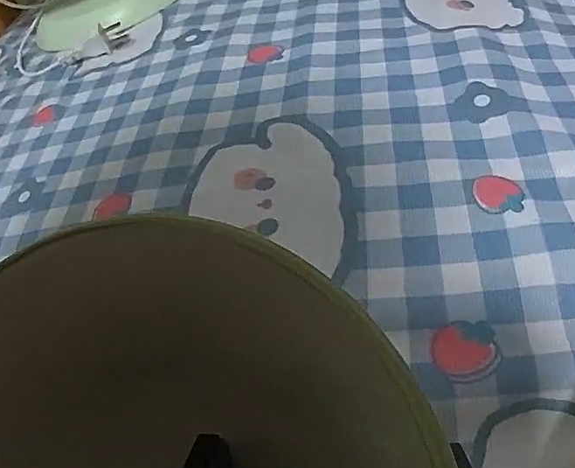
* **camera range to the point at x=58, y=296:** 4.0 inches
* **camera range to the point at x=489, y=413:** 6.3 inches
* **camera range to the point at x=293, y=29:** 13.6 inches
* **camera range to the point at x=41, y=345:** 4.1 inches
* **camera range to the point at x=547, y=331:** 6.8 inches
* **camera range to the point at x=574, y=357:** 6.5 inches
